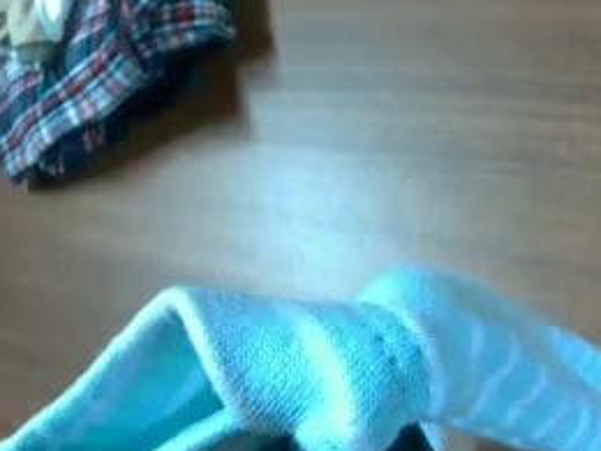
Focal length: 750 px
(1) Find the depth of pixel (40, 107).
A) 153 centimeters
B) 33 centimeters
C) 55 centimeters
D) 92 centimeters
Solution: C
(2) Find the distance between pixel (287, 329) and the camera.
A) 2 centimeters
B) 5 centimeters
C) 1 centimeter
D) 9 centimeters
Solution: D
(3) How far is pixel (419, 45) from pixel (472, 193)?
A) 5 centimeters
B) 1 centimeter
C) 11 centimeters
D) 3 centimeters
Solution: C
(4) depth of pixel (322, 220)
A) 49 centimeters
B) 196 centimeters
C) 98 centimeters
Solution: A
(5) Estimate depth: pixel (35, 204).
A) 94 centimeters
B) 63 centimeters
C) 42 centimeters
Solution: B
